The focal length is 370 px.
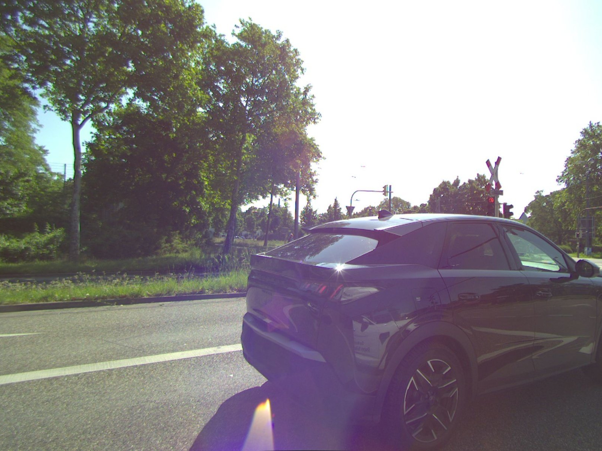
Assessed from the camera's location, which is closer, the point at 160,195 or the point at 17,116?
the point at 17,116

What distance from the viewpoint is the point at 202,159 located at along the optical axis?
85.5 feet

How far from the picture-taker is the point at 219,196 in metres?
47.5

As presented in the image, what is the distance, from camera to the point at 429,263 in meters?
3.67

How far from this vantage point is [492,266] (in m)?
3.00

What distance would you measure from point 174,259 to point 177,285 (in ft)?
27.5

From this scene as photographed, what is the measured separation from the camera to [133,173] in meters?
31.3

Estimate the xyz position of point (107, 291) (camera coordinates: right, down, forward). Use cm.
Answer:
(-379, 125, 733)

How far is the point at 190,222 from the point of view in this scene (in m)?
29.4

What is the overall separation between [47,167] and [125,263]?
6921 centimetres

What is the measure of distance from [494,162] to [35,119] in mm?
22838

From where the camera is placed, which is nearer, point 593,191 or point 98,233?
point 98,233

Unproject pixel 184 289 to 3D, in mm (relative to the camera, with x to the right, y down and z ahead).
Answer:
(-2486, 1310, 7966)

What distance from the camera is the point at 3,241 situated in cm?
1646

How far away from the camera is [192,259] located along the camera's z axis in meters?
16.2

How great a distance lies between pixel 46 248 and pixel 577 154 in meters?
60.0

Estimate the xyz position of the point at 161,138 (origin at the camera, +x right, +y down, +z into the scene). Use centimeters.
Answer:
(-971, -585, 2612)

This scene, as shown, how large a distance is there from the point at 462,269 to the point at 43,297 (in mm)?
7233

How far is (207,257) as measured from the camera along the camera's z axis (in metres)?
17.4

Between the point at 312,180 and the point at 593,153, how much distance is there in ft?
131

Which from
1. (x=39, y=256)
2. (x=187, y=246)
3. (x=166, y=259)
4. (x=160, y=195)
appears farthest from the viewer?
(x=160, y=195)

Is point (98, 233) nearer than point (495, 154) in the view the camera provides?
No

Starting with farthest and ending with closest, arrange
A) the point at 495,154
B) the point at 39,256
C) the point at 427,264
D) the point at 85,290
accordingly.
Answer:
the point at 39,256, the point at 495,154, the point at 85,290, the point at 427,264
